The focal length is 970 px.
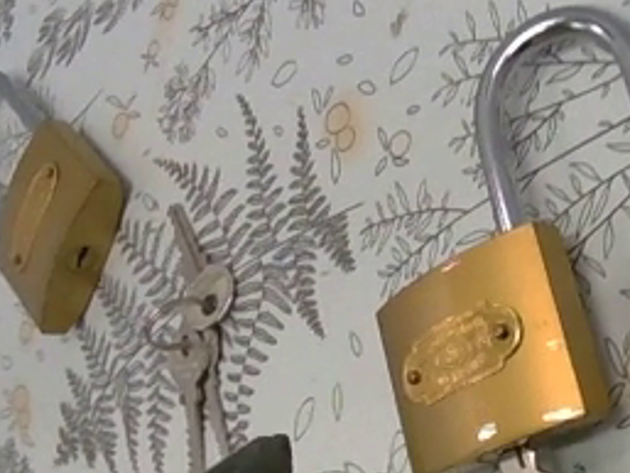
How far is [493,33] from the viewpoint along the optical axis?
0.213 meters

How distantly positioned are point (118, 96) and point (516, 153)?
168mm

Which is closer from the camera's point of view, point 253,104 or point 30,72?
point 253,104

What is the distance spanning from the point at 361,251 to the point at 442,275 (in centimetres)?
4.5

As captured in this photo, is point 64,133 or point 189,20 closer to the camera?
point 189,20

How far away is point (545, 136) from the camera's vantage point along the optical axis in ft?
0.650

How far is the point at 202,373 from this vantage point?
27.6 centimetres

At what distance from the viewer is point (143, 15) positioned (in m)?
0.328

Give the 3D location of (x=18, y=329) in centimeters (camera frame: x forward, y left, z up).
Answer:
(37.0, 10.5, -3.5)

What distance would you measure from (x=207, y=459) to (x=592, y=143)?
145 mm

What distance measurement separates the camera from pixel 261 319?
26.3cm

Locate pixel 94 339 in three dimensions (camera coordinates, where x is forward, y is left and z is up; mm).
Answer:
(329, 70, -34)

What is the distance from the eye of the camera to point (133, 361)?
0.309 meters

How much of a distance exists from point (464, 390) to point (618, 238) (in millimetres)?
42

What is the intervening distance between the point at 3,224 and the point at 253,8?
4.90 inches

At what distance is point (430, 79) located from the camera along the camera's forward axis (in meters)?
0.226

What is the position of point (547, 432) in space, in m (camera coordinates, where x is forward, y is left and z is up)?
(0.173, -0.043, -0.036)

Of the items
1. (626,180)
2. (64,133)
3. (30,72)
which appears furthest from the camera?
(30,72)

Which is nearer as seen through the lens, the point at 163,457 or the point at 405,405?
the point at 405,405

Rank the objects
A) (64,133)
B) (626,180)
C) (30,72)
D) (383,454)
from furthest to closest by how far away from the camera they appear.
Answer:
(30,72)
(64,133)
(383,454)
(626,180)

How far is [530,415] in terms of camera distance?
0.171 m

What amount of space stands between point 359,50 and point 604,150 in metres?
0.080

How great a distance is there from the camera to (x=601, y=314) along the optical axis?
0.181m
